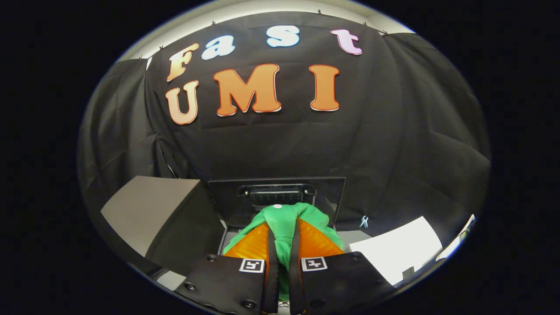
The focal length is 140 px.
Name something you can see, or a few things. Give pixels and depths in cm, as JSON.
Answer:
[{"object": "green garment", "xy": [286, 221], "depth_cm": 12.8}]

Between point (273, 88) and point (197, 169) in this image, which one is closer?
point (273, 88)

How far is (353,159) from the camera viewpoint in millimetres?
835

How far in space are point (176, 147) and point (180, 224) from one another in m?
1.01

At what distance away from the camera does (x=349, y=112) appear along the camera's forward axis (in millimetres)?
704

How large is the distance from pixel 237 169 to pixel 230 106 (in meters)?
0.47

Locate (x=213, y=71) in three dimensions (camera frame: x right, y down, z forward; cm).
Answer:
(-42.4, -63.6, 61.5)

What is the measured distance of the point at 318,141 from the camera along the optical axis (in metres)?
0.81

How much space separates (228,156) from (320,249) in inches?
36.43

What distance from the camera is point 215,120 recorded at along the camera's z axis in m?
0.78

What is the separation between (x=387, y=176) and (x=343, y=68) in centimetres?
86.0

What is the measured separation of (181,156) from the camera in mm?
997

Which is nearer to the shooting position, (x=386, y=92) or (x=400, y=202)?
(x=386, y=92)

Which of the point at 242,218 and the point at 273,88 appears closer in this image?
the point at 242,218

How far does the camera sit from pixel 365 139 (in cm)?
76.2

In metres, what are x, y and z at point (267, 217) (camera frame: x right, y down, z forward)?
(-0.015, 0.061, 0.131)

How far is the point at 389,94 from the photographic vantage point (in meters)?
0.60

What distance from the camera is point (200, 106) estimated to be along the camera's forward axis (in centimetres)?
73.3
